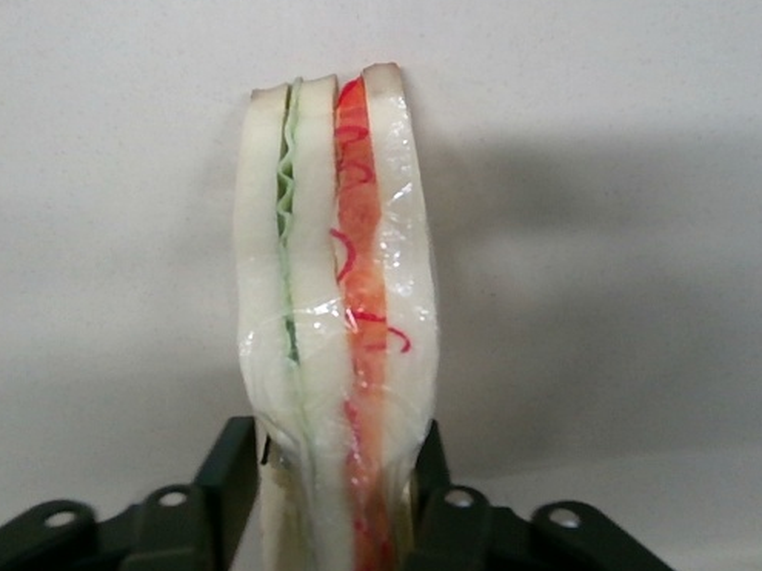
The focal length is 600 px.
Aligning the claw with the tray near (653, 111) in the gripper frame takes 0.098 meters to the right and 0.092 meters up.
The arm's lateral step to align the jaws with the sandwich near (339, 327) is 0.003 meters to the right.
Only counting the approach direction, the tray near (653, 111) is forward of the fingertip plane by 0.037 meters.
